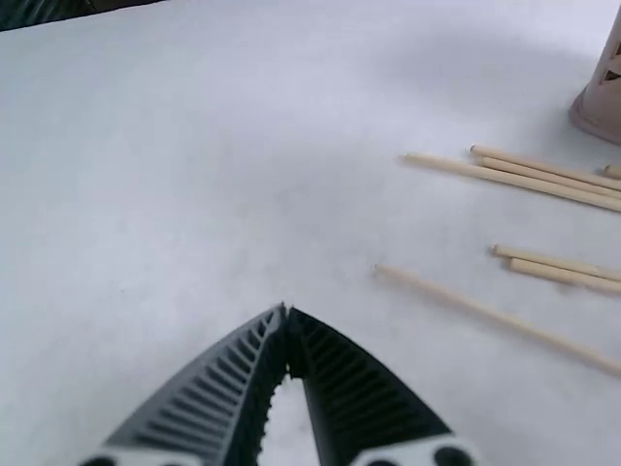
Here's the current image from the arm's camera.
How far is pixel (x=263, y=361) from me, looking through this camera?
111 millimeters
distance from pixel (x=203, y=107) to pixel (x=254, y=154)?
52 millimeters
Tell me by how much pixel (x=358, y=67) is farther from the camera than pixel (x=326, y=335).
143 millimeters
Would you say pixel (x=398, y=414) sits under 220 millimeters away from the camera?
yes
